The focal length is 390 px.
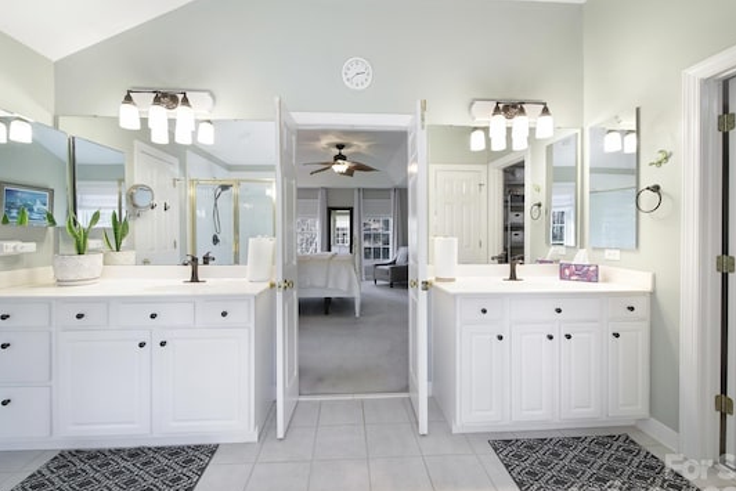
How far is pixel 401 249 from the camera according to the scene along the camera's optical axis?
30.4ft

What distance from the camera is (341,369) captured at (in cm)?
348

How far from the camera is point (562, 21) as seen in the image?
293 cm

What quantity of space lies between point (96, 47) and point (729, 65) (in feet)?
12.4

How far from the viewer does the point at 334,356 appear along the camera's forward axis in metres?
3.87

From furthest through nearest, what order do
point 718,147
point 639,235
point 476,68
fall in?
1. point 476,68
2. point 639,235
3. point 718,147

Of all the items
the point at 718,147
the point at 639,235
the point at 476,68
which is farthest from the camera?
the point at 476,68

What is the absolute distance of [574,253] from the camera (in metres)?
2.95

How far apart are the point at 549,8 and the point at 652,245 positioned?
1.91 meters

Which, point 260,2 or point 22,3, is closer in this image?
point 22,3

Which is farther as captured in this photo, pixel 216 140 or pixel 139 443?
pixel 216 140

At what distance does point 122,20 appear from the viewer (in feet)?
8.46

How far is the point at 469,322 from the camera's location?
232 cm

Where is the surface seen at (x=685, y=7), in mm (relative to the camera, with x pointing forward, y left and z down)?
(2097, -1729, -1298)

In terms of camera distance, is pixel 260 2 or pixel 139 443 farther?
pixel 260 2

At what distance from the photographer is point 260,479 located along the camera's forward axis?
6.40ft

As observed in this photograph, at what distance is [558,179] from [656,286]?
1.04m

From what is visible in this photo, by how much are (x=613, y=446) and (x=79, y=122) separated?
4039mm

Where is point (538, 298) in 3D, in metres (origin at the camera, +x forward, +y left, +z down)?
(2.34, -1.03, 0.31)

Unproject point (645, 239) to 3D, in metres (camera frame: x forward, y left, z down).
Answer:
(2.41, -1.72, -0.04)

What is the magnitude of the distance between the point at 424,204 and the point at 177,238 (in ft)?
6.02

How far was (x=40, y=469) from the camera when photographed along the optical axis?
79.6 inches

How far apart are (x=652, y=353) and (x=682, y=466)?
0.60 m
